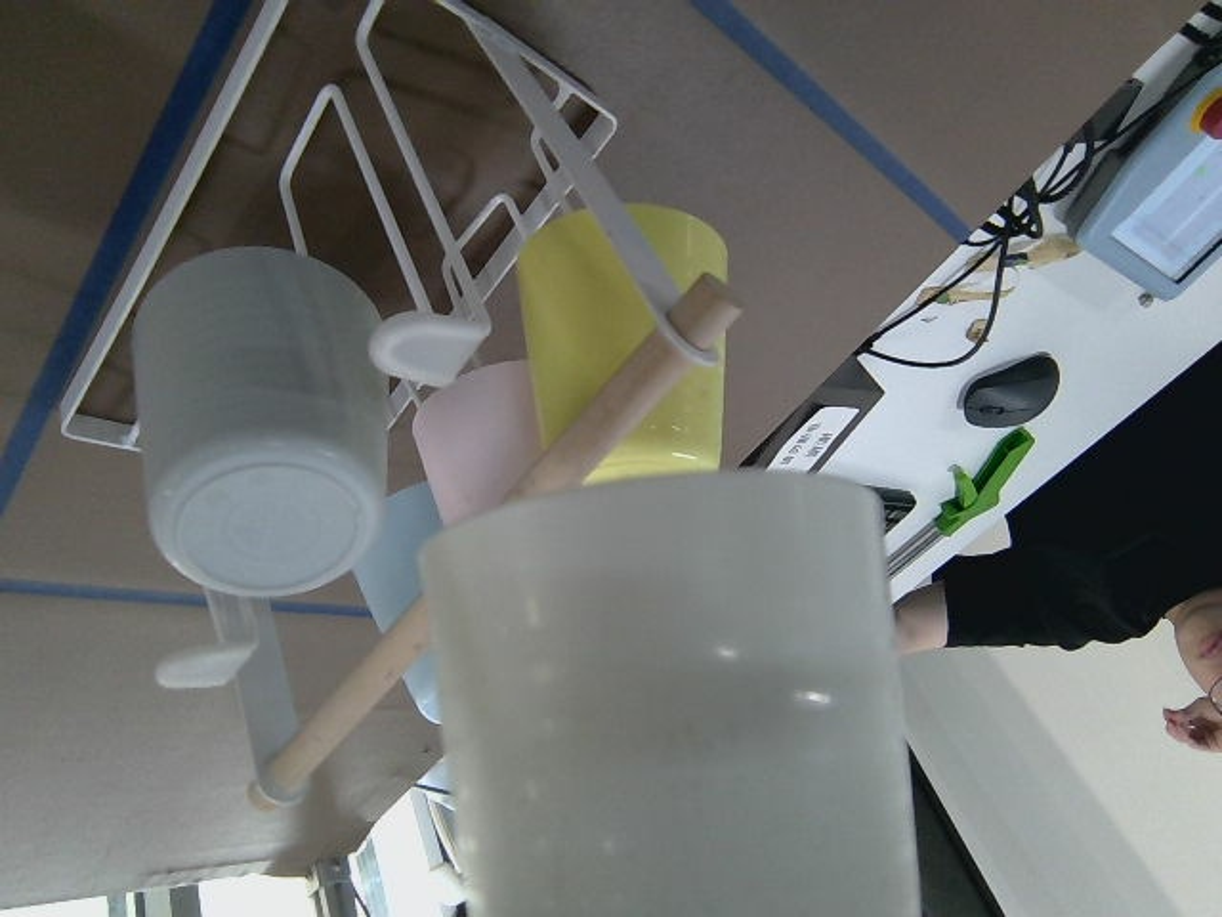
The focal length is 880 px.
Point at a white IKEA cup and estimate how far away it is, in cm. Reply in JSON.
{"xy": [260, 392], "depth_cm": 22.0}
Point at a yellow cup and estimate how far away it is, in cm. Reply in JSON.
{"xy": [587, 316], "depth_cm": 27.5}
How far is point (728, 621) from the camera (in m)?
0.113
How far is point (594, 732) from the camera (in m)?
0.112
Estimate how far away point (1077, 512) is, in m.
1.206
